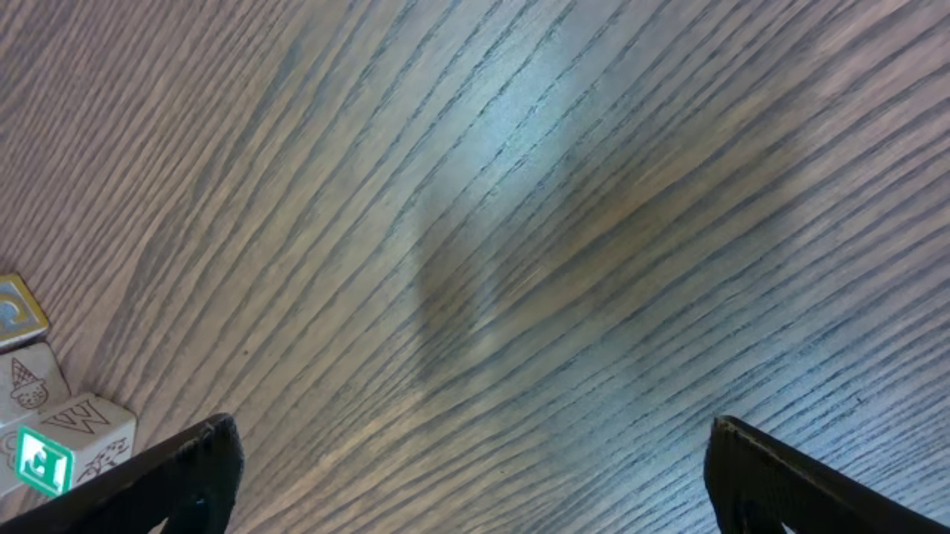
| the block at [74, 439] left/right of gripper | left |
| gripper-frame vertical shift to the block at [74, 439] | down by 8.6 cm |
